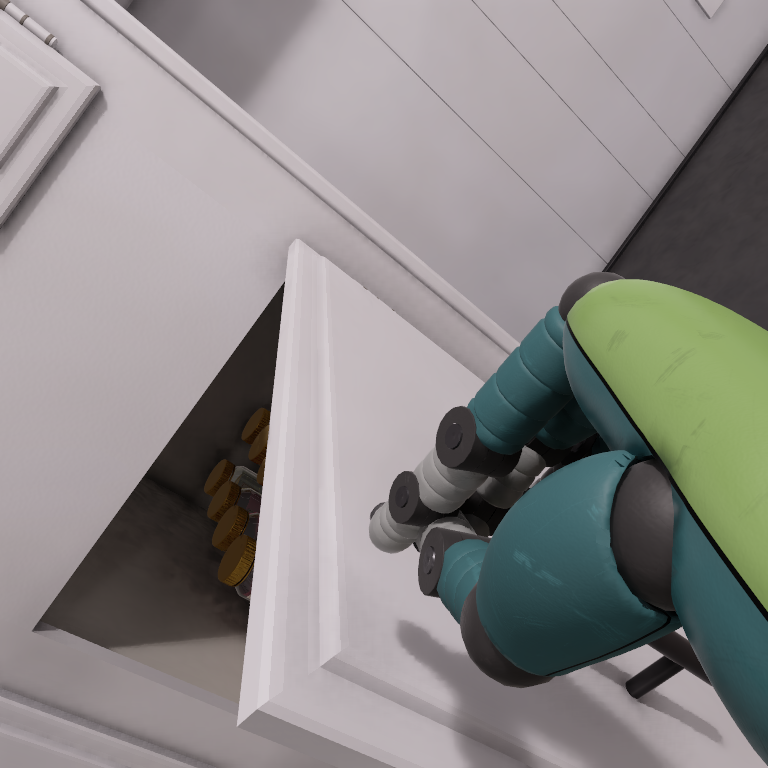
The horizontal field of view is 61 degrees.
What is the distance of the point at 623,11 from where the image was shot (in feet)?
3.812

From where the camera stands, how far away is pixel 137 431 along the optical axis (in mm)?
523

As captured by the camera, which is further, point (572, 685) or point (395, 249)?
point (395, 249)

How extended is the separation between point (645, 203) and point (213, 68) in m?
0.824

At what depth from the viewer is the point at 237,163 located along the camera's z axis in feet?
1.638

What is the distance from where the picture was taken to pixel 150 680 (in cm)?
57.6

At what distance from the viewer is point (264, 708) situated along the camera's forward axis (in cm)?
17.0

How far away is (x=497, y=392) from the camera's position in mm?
152

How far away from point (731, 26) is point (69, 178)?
1.284 m

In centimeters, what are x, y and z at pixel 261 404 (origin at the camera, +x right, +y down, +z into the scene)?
(-20.8, 3.5, 111.1)

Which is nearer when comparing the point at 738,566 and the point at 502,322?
the point at 738,566

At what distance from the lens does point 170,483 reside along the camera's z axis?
1.094m

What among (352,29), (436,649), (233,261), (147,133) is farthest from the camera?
(352,29)

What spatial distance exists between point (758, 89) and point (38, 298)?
1.301 m

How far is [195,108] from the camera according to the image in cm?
48.2

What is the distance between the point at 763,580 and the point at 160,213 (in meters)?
0.491

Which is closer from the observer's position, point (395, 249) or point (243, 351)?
point (395, 249)

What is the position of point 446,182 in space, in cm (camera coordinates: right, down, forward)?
(10.8, -34.9, 113.4)

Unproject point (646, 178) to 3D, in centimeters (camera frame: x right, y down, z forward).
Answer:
(50.4, -39.4, 125.6)

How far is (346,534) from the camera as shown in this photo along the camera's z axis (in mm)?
241

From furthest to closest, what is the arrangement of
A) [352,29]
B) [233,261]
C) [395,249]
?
[352,29], [395,249], [233,261]

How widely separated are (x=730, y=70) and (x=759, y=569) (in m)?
1.477

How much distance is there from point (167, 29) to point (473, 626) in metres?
1.049
